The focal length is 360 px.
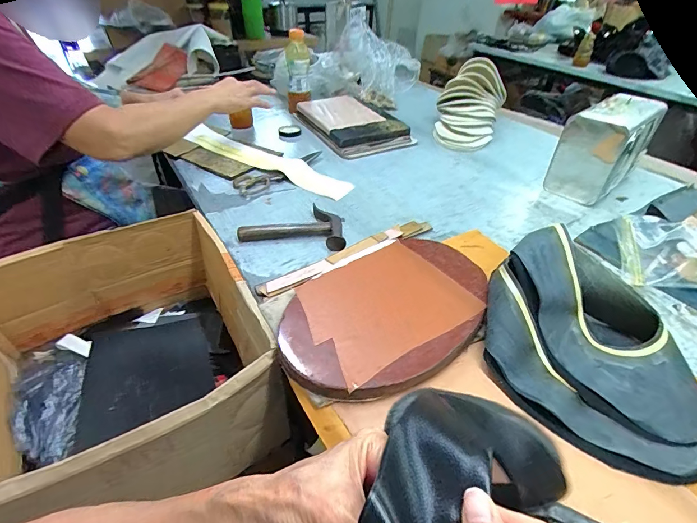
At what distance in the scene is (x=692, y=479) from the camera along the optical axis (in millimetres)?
340

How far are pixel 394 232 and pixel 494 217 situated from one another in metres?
0.219

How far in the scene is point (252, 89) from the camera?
842 millimetres

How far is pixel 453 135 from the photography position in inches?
38.51

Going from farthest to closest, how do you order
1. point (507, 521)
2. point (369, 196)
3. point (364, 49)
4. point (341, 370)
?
point (364, 49)
point (369, 196)
point (341, 370)
point (507, 521)

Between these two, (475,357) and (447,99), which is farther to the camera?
(447,99)

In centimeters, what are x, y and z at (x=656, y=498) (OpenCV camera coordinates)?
(28.0, 21.5, 32.8)

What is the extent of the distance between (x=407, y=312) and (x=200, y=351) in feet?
1.293

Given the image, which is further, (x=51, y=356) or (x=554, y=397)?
(x=51, y=356)

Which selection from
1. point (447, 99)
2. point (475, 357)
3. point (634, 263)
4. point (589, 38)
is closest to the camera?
point (475, 357)

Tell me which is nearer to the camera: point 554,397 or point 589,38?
point 554,397

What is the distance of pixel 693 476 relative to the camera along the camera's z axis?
342mm

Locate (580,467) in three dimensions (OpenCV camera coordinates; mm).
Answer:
(223, 197, 347)

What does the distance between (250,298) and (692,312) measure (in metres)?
0.621

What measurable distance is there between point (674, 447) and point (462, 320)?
0.757 feet

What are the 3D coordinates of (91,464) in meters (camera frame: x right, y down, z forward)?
(-0.238, 0.188, 0.336)

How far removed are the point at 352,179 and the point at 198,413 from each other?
551 millimetres

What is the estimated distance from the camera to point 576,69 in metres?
1.765

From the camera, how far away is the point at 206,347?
0.647 metres

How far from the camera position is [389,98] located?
119.8cm

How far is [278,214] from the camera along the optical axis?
0.683 meters

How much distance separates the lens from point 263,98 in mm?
884

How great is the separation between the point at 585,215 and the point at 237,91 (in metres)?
0.781
